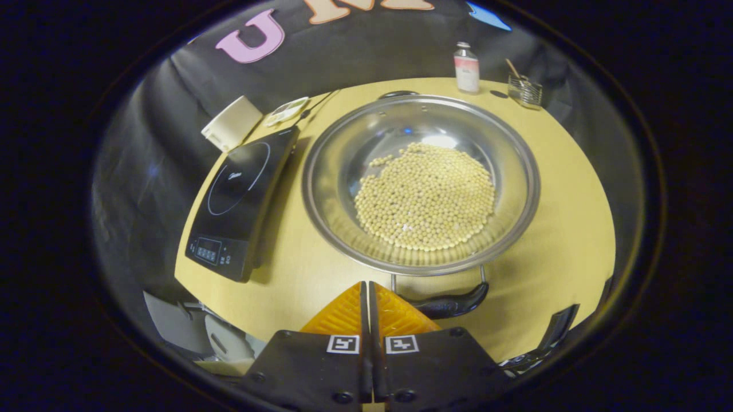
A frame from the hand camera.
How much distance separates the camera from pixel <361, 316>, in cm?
9.0

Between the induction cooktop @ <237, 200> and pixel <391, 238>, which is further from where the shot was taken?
induction cooktop @ <237, 200>

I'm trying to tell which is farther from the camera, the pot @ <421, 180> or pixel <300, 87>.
pixel <300, 87>

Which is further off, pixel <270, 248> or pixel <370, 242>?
pixel <270, 248>

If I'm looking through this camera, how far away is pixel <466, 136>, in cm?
21.5

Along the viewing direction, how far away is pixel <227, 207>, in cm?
25.6

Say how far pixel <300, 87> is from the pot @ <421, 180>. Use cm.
61.5

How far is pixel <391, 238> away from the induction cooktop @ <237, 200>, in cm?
25.8

